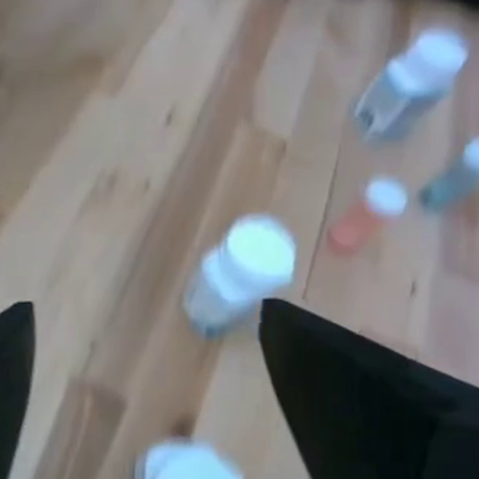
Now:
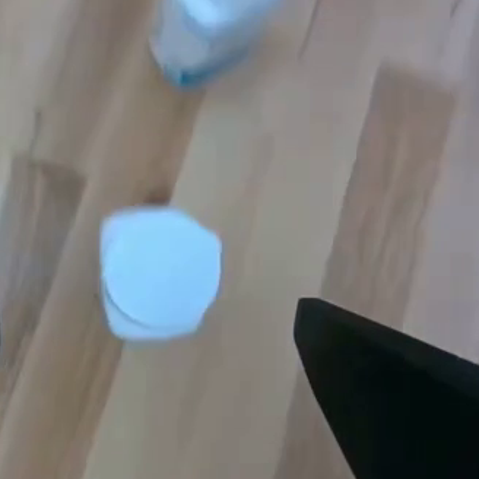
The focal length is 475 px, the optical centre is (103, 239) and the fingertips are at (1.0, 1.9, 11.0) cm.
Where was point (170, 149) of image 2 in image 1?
[194, 386]
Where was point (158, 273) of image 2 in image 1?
out of view
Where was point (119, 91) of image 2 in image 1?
[157, 331]
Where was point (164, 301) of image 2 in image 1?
out of view
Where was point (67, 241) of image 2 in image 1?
[107, 457]
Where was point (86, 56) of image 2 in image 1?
[133, 303]
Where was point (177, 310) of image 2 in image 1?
out of view
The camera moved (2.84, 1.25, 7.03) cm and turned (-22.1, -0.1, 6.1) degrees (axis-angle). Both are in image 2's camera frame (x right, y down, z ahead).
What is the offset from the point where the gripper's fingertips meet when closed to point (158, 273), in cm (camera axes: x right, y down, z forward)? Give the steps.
In image 1: out of view, so can't triangulate
Estimated depth: about 15.6 cm
Right of the camera = (x - centre x) * depth / focal length = (158 - 103) * 15.6 / 475 = 1.8 cm
Down from the camera = (y - centre y) * depth / focal length = (273 - 239) * 15.6 / 475 = 1.1 cm
Offset = (right, down, depth) - fingertips = (1.8, 1.1, 15.6) - (1.0, 1.9, 11.0) = (0.8, -0.8, 4.6) cm
Between the fingers? no
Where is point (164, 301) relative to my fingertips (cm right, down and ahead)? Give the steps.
In image 1: out of view, so can't triangulate
Estimated depth: about 15.5 cm
Right of the camera = (x - centre x) * depth / focal length = (164 - 103) * 15.5 / 475 = 2.0 cm
Down from the camera = (y - centre y) * depth / focal length = (301 - 239) * 15.5 / 475 = 2.0 cm
Offset = (right, down, depth) - fingertips = (2.0, 2.0, 15.5) - (1.0, 1.9, 11.0) = (1.0, 0.1, 4.5) cm
Between the fingers? no
